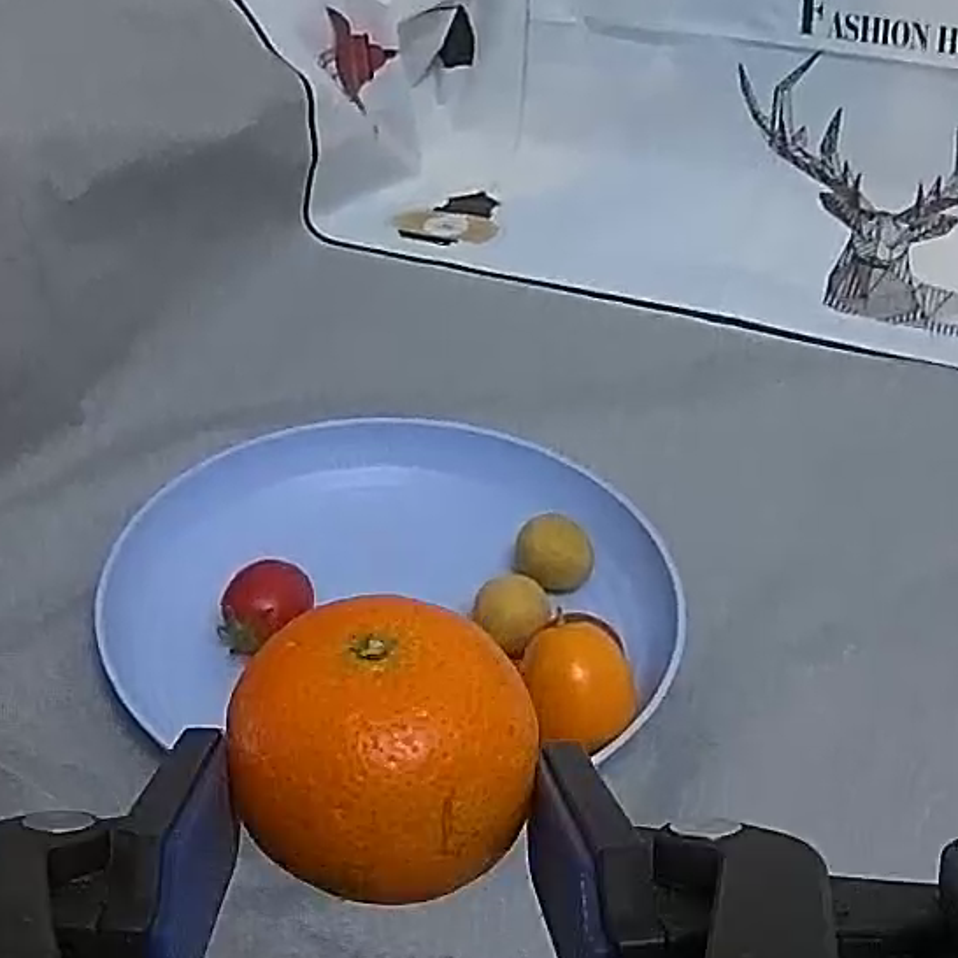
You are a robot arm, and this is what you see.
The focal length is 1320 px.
Stretching a string straight from the camera to each, which of the orange @ (374, 730) or the small yellow fruit @ (550, 548) needs more string?
=> the small yellow fruit
Which direction should the small yellow fruit @ (550, 548) be pushed, toward the camera or away from the camera, so it ends up the same distance from the lens as the orange @ (374, 730)?
=> toward the camera
To shift a digital zoom from framing the orange @ (374, 730) to framing the small yellow fruit @ (550, 548), which horizontal direction must the view pan in the image, right or left?
=> right
Would a person facing the camera see the orange @ (374, 730) to the left of the small yellow fruit @ (550, 548)?
=> no
